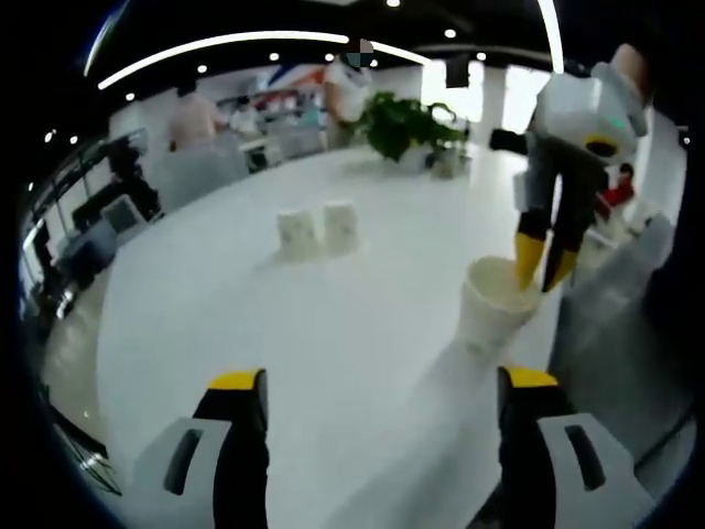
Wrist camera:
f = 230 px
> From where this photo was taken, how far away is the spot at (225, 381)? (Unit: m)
around 0.086 m
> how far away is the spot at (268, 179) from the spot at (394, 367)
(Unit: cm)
around 90.9 cm
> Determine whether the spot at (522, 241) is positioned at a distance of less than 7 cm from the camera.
no
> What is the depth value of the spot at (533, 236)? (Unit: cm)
around 16.1 cm
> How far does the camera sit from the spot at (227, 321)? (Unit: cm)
around 28.3 cm
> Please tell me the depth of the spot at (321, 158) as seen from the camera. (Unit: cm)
around 109.4 cm
